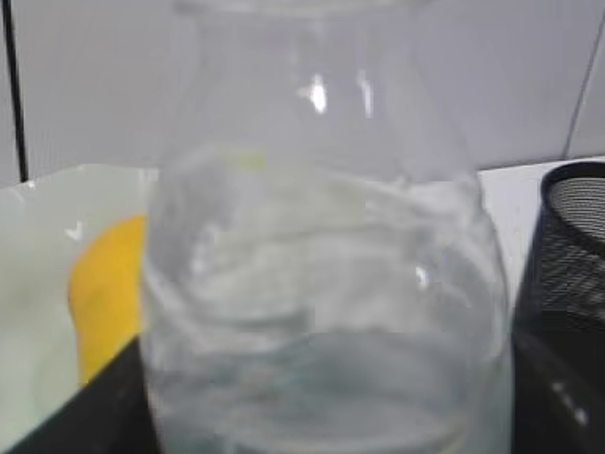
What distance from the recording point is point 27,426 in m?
0.34

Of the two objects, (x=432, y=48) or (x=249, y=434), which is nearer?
(x=249, y=434)

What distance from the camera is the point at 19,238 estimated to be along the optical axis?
38.6 centimetres

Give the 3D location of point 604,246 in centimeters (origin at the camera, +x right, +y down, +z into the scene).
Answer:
(12.5, 0.8, 32.2)

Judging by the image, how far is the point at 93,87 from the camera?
0.43 m

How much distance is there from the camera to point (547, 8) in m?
0.51

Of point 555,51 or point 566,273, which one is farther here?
point 555,51

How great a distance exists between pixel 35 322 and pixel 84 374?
0.06 meters

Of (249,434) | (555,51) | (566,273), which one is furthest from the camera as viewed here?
(555,51)

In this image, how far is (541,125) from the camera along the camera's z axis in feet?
1.85

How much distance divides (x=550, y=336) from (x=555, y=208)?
5.9 centimetres

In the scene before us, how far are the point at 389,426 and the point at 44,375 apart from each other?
30.6 centimetres

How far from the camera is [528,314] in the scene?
0.37 m

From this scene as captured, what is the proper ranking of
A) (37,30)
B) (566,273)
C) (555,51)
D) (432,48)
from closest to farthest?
(566,273)
(37,30)
(432,48)
(555,51)

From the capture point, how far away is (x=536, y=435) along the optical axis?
9.6cm

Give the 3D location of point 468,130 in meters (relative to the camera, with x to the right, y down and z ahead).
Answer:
(0.117, -0.068, 0.541)

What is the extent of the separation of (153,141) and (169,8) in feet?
0.26

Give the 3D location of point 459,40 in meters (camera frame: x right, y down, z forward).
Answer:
(0.102, -0.121, 0.497)

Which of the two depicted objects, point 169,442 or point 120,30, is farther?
point 120,30

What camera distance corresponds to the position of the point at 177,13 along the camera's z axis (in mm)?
423

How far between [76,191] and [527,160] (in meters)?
0.34

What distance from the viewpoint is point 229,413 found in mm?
91

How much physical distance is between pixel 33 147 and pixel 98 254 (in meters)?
0.11
